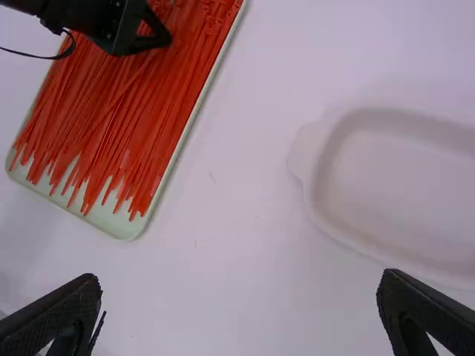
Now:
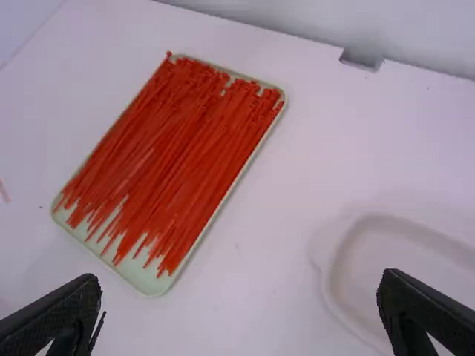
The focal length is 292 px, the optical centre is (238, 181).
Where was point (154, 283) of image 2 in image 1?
[128, 227]
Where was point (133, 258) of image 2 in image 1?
[101, 204]
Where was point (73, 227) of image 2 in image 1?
[35, 182]
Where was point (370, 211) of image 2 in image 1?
[354, 105]
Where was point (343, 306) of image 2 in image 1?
[331, 218]
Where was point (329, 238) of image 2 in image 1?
[308, 144]
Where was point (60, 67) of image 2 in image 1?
out of view
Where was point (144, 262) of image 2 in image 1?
[113, 206]
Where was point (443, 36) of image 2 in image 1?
out of view
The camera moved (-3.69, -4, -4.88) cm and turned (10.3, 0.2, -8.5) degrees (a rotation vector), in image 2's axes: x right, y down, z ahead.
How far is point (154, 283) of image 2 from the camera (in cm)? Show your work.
Same point in image 1: (128, 227)
Lens distortion: small
Without the rotation = (128, 227) rotated by (-10.3, -0.2, 8.5) degrees = (112, 265)
Disparity in x = 112 - 154 = -42 px
Pixels from centre = 112 - 238 = -126 px
Depth = (focal length · move right - pixels from centre · move ahead) / disparity = (292 · (-3.69) - (-126) · (-4.88)) / (-42) = (-1077.48 - 614.88) / (-42) = -1692.36 / (-42) = 40.3 cm
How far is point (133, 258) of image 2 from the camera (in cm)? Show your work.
Same point in image 1: (101, 204)
Lens distortion: small
Without the rotation = (101, 204) rotated by (-10.3, -0.2, 8.5) degrees = (90, 237)
Disparity in x = 90 - 133 = -43 px
Pixels from centre = 90 - 238 = -148 px
Depth = (focal length · move right - pixels from centre · move ahead) / disparity = (292 · (-3.69) - (-148) · (-4.88)) / (-43) = (-1077.48 - 722.24) / (-43) = -1799.72 / (-43) = 41.9 cm
